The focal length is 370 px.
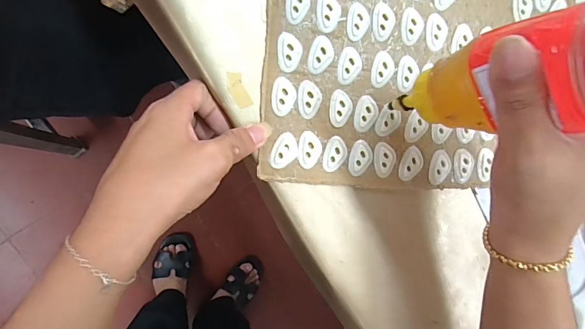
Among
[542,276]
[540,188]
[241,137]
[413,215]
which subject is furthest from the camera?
[413,215]

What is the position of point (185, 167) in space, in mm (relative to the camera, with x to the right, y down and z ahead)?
(-59, 1, 204)

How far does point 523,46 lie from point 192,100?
0.19m

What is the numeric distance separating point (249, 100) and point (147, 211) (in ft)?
0.35

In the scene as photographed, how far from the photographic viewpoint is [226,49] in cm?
25.5

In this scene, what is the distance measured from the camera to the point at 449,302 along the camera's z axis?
0.31 metres

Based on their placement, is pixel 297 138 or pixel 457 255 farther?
pixel 457 255

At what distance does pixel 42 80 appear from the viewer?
35.5cm

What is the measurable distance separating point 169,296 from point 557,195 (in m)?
0.90

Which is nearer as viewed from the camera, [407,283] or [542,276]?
[542,276]

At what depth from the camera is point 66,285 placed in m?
0.18

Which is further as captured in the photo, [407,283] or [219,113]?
[407,283]

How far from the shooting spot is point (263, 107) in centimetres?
26.3

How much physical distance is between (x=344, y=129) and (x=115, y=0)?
19.7 cm

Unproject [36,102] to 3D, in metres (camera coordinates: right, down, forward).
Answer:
(-0.252, -0.061, 0.364)

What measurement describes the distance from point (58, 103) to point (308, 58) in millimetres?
275

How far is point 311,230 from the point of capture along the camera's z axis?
28.0cm

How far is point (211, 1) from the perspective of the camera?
0.25 m

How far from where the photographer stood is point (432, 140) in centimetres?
28.6

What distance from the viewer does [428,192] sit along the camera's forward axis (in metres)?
0.29

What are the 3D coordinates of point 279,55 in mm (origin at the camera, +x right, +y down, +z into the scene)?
(-9, -76, 259)

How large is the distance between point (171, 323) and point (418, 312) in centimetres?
65.9

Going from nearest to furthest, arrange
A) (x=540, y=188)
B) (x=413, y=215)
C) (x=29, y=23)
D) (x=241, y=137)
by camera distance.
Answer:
(x=540, y=188), (x=241, y=137), (x=413, y=215), (x=29, y=23)
